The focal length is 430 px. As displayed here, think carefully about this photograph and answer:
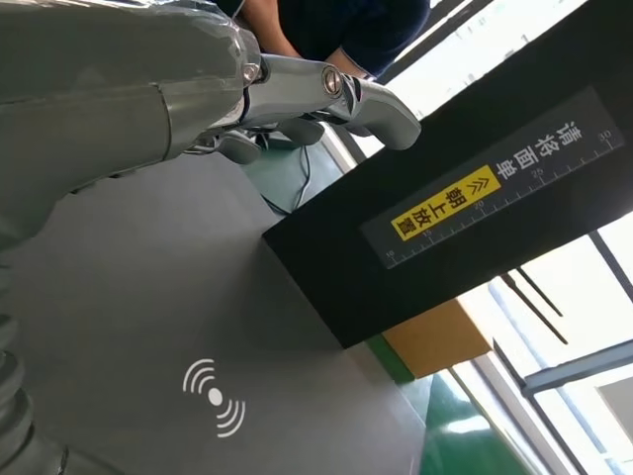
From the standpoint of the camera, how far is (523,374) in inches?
122.91

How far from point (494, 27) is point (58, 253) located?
120.30 inches

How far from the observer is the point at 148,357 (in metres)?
0.275

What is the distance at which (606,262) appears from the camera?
2.621m

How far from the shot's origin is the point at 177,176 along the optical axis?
0.400 meters

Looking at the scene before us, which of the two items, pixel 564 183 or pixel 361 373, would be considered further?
pixel 361 373

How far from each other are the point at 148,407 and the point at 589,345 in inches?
130.01

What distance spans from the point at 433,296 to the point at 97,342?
288mm

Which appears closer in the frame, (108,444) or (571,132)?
(108,444)

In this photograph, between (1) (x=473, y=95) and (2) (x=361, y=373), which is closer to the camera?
(1) (x=473, y=95)

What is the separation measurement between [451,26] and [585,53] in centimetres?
283.0

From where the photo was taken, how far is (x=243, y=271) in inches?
15.94

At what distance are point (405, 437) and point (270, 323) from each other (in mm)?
222

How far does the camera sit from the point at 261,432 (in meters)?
0.319

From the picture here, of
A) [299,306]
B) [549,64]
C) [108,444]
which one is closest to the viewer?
[108,444]

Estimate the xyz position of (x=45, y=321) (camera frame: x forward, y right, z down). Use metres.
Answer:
(0.235, -0.153, 0.047)

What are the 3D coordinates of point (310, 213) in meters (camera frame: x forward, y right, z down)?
(0.430, -0.007, -0.024)

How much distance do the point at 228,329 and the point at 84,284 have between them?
0.396ft

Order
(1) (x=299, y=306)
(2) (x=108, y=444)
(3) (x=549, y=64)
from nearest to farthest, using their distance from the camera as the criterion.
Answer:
1. (2) (x=108, y=444)
2. (3) (x=549, y=64)
3. (1) (x=299, y=306)

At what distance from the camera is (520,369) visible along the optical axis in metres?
3.128

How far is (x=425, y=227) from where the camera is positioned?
389mm

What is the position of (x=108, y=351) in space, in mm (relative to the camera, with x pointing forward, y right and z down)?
(255, -127, 70)

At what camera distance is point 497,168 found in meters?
0.353
